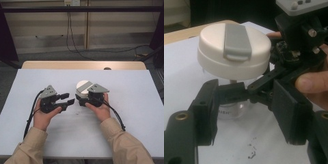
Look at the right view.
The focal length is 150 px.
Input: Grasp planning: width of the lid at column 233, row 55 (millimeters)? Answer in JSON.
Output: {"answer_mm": 74}
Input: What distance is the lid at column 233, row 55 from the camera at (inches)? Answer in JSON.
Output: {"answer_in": 5.3}
